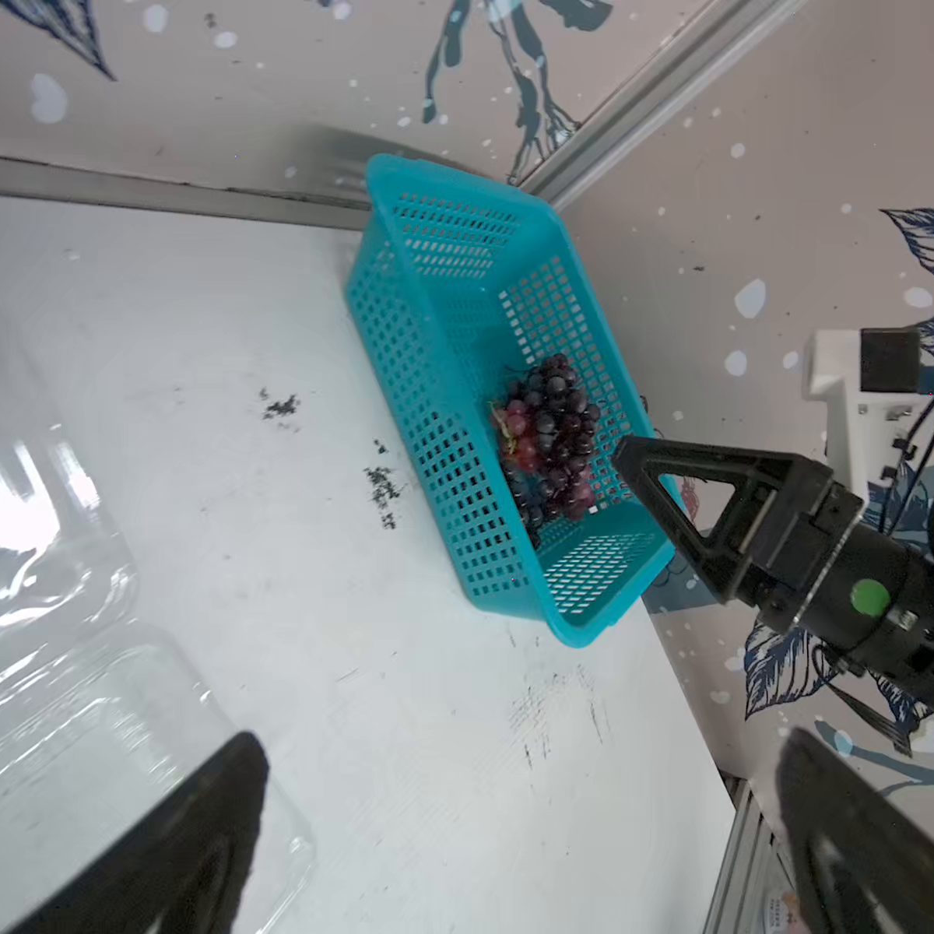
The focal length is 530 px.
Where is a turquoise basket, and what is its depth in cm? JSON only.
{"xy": [472, 296], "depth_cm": 56.4}
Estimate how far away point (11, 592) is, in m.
0.237
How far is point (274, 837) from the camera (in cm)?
28.0
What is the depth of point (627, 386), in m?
0.540
